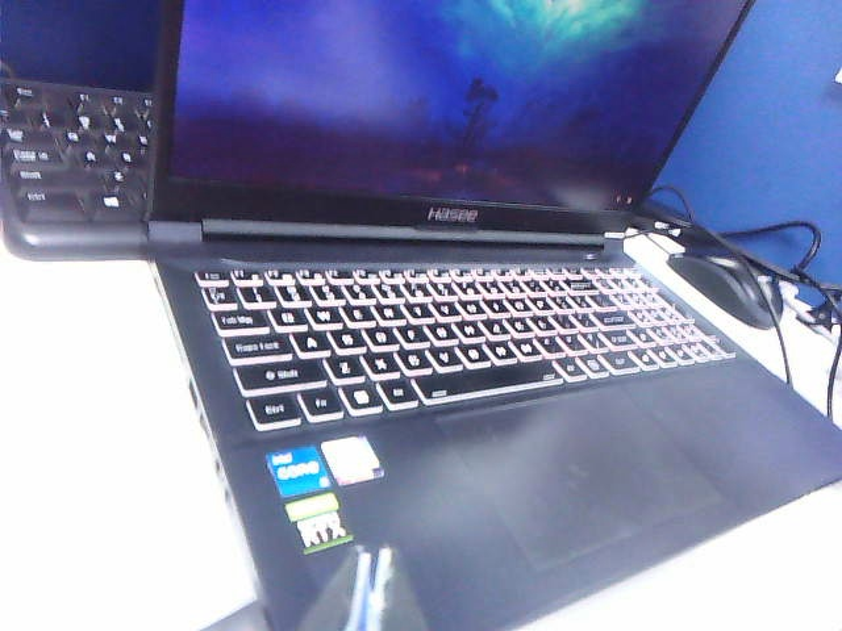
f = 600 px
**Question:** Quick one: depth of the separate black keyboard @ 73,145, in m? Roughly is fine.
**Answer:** 0.33

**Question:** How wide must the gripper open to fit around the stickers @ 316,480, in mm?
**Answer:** 19

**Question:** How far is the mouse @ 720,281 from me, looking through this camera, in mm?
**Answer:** 505

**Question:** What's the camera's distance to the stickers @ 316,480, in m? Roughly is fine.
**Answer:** 0.22

